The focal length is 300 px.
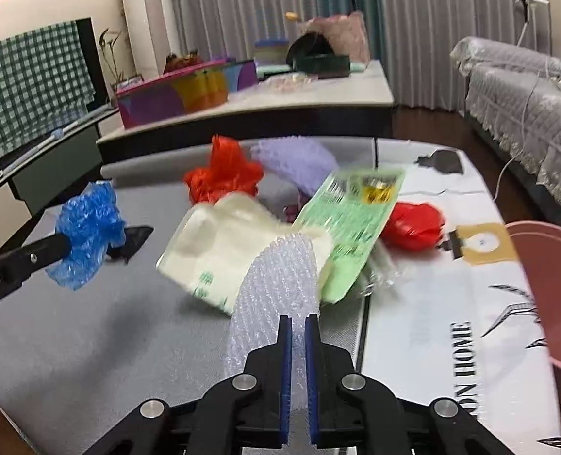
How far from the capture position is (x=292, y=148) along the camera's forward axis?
0.323m

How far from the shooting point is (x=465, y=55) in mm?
1243

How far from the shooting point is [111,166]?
52.7cm

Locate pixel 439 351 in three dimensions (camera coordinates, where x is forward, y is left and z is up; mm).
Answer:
(169, -108, -83)

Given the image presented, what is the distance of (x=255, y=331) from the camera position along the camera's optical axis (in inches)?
5.37

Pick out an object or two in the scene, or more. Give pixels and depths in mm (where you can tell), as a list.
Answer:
- cream carton (225, 245): 243 mm
- white foam net (278, 284)
- green wrapper (356, 221): 231 mm

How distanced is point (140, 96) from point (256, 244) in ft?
1.505

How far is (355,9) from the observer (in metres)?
1.679

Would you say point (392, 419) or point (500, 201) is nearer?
point (392, 419)

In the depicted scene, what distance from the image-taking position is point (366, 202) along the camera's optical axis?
0.239m

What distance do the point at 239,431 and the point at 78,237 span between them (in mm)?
186

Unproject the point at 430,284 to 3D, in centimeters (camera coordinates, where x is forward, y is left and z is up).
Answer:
(22.0, -12.3, -4.5)

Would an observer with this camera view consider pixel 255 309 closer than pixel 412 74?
Yes

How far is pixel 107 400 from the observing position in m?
0.175

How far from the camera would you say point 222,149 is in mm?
314

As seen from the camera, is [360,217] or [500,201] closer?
[360,217]

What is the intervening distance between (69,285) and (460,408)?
22.6cm

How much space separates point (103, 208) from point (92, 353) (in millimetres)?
135
